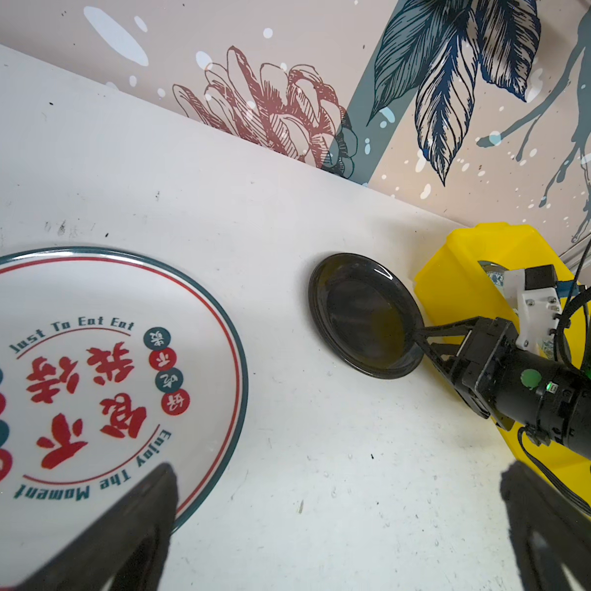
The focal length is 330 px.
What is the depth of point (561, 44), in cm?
45.3
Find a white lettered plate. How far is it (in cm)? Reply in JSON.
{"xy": [56, 372], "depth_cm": 21.5}
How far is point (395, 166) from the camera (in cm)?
55.6
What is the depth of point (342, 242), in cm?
44.0
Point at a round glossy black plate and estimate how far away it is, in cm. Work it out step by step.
Location: (365, 312)
Edge pixels: (317, 266), (417, 365)
Apparent size = √((417 - 317)² + (365 - 266)²) = 141 px
Actual size ≈ 15.1 cm
Distance from the camera = focal length · actual size / apparent size = 330 · 15.1 / 141 = 35.3 cm
